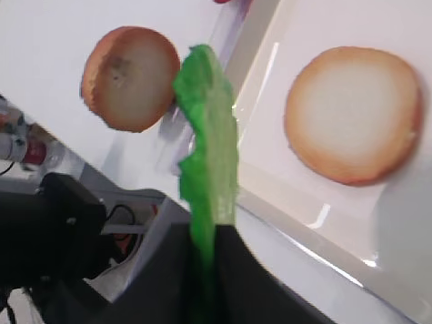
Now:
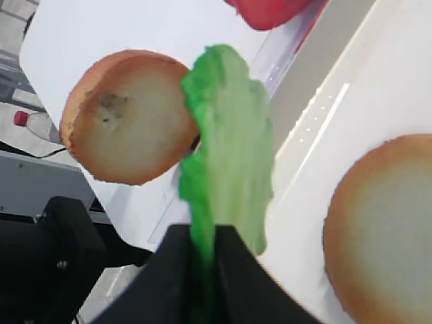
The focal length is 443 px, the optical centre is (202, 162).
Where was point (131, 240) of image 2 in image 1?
[130, 185]
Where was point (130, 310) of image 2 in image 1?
on the gripper
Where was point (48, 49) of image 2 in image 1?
[12, 57]
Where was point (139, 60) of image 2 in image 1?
[135, 31]
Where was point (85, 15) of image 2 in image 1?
[48, 23]
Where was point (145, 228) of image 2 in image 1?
[142, 172]
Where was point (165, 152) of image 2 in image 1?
[155, 104]
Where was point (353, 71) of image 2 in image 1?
[284, 23]
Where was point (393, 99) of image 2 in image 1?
[313, 36]
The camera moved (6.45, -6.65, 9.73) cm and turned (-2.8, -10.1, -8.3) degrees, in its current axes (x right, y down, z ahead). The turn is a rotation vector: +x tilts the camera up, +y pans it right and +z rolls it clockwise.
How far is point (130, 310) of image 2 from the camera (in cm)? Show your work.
Same point in image 1: it moves with the camera, so can't triangulate
Depth by eye ≈ 7.6 cm
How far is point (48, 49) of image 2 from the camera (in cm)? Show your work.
Same point in image 1: (12, 57)
Lens distortion: small
Without the rotation = (12, 57) rotated by (2.8, 10.1, 8.3) degrees = (114, 20)
Shift in x = 114 - 48 = 66 px
Pixels from centre = 114 - 202 = -88 px
Depth = (focal length × move right - pixels from centre × move ahead) / shift = (443 × 6.45 - (-88) × 9.73) / 66 = (2857.35 - (-856.24)) / 66 = 3713.59 / 66 = 56.3 cm
